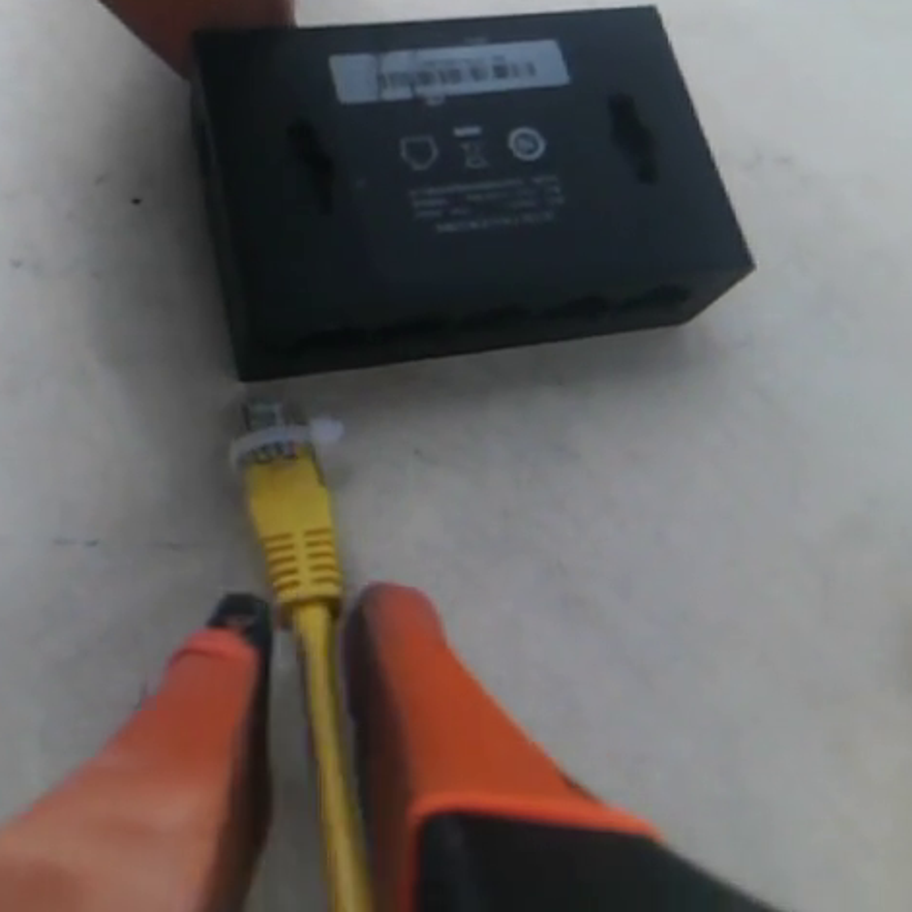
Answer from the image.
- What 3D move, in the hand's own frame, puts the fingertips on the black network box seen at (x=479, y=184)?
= Right 0.025 meters, up 0.052 meters, forward 0.051 meters
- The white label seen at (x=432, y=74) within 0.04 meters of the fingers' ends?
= No
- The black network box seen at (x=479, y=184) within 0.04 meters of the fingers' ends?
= No
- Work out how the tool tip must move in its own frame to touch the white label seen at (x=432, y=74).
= Right 0.019 meters, up 0.068 meters, forward 0.064 meters
